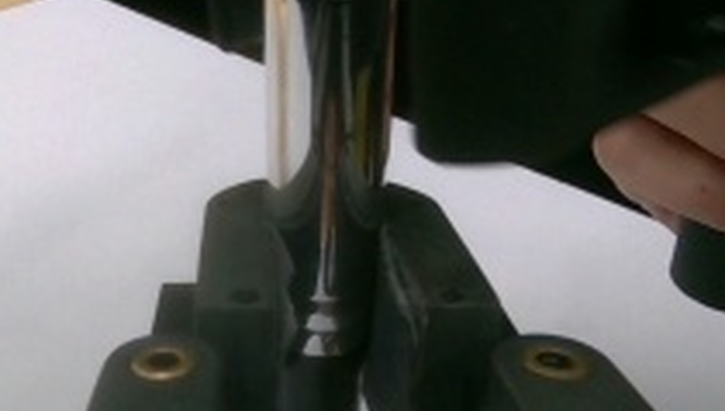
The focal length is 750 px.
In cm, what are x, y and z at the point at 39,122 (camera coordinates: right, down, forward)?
(-17.4, -4.5, 38.1)

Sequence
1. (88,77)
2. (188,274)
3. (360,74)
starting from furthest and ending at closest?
1. (88,77)
2. (188,274)
3. (360,74)

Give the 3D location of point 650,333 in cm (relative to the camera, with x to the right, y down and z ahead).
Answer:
(12.9, 5.8, 36.5)

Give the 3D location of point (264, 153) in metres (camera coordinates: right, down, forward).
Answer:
(-0.055, -0.029, 0.412)

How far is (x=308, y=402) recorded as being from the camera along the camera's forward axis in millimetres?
93

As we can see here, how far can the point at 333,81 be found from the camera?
69mm

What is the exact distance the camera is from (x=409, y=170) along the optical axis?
1.424 ft

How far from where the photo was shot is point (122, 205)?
343 mm

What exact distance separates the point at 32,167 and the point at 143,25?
201 millimetres

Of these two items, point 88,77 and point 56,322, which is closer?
point 56,322

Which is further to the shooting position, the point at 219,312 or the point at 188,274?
the point at 188,274

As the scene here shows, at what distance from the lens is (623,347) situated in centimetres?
35.0

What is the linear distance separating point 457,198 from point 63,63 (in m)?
0.251

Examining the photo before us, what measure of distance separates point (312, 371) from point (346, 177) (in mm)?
28

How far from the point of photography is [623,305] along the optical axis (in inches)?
14.85

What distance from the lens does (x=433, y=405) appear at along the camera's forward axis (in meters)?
0.077

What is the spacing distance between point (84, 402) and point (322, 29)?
218mm

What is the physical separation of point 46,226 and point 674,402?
0.275 meters

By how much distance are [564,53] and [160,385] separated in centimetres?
4.5

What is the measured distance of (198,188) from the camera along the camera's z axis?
36.9 cm

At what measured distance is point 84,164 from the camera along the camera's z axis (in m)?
0.360

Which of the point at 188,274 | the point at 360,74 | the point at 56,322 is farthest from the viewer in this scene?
the point at 188,274
